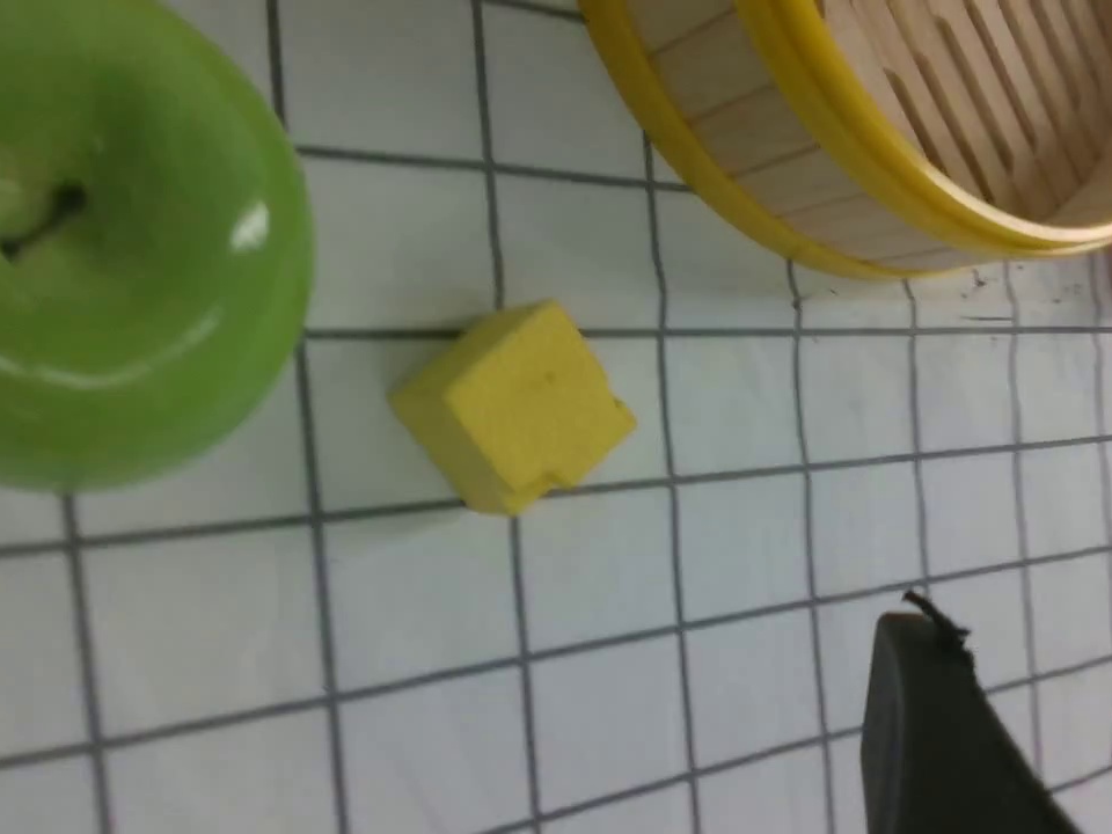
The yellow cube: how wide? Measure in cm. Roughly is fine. I'd put it at 5 cm.
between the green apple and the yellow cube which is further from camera My answer is the yellow cube.
